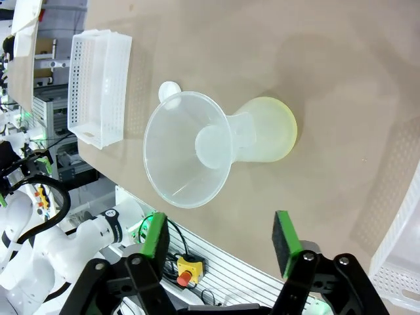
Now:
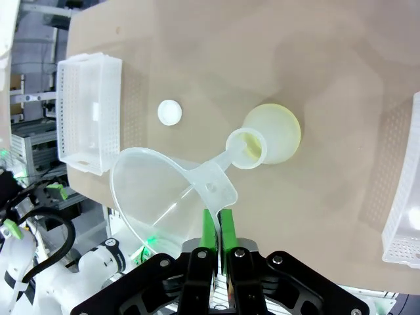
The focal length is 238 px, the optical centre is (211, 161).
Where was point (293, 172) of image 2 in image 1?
[285, 173]
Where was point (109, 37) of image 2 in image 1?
[122, 13]
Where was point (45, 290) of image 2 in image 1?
[41, 252]
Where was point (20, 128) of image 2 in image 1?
[45, 92]
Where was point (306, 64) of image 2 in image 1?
[313, 58]
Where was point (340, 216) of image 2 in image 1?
[330, 230]
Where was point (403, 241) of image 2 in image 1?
[393, 271]
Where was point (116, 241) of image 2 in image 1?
[116, 213]
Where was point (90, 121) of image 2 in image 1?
[100, 95]
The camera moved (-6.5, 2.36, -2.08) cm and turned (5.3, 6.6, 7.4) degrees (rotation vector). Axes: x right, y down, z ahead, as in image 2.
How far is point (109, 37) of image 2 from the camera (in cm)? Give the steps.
Same point in image 1: (122, 13)
Lens distortion: too large to triangulate
Estimated depth ≈ 52.4 cm
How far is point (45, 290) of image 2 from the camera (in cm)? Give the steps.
Same point in image 1: (41, 252)
Lens distortion: too large to triangulate
Estimated depth ≈ 49.4 cm
